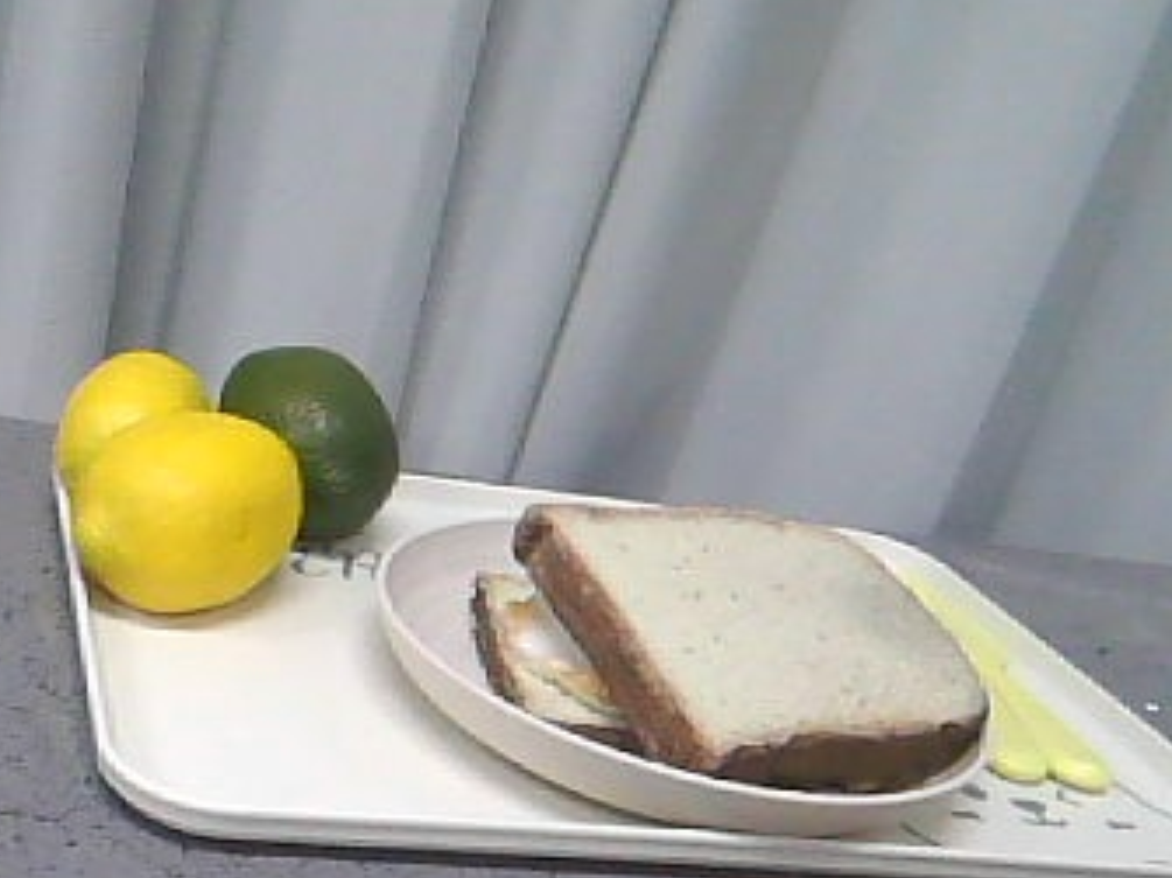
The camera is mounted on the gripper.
<question>Which of the two gets the smaller horizontal pixel coordinate, the bread at x=760, y=648 or the lemon at x=190, y=494?</question>
<answer>the lemon</answer>
<question>Suppose the bread at x=760, y=648 got nudged directly toward the lemon at x=190, y=494. Would it move to the left or right in the image?</question>
<answer>left</answer>
<question>Which half of the frame is the worse place to drop a tool that must not touch the part of the white tray at x=260, y=718, right or left?</question>
<answer>left</answer>
